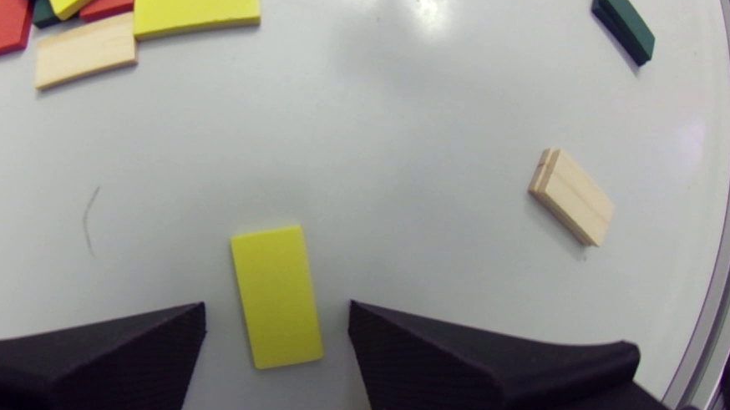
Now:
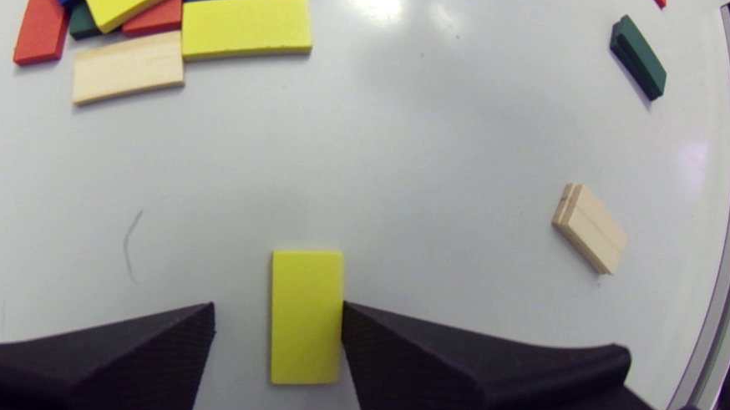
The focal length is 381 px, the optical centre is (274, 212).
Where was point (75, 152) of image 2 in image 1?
[39, 135]
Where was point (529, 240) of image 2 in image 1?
[503, 208]
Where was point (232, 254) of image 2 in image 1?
[185, 226]
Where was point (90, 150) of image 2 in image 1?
[52, 132]
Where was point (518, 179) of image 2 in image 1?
[488, 145]
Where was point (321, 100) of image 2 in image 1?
[271, 69]
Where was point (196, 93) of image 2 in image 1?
[149, 71]
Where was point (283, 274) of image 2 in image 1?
[235, 245]
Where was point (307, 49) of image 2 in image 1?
[256, 20]
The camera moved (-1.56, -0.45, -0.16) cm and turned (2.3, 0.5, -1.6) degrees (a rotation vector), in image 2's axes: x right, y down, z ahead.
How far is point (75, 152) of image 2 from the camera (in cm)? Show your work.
In image 1: (39, 135)
Lens distortion: too large to triangulate
Depth by eye ~ 11.5 cm
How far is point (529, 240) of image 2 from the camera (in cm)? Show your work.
In image 1: (503, 208)
Lens distortion: too large to triangulate
Depth by eye ~ 11.6 cm
